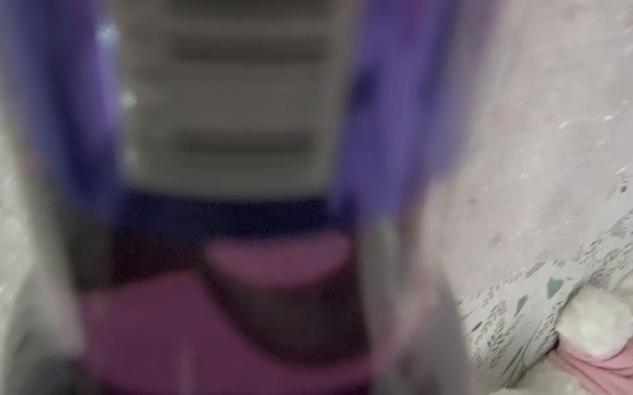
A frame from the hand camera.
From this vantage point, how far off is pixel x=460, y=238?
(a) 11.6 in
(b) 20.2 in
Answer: a
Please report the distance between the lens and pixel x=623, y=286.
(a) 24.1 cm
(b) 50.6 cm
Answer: b
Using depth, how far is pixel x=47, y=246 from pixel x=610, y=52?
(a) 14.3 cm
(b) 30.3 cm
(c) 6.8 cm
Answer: b
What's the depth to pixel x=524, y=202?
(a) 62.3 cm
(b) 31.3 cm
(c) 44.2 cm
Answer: b
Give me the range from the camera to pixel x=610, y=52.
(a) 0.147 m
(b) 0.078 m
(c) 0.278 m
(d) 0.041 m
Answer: c
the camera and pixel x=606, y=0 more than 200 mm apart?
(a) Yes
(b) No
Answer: a
